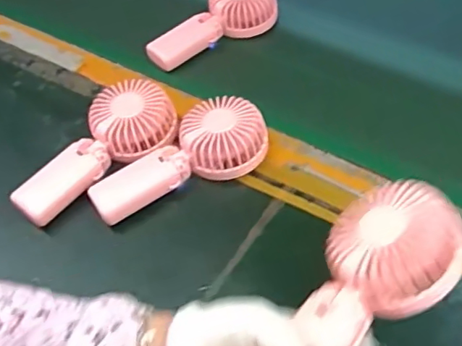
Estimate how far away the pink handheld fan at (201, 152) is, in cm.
54.7
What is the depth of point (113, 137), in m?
0.528
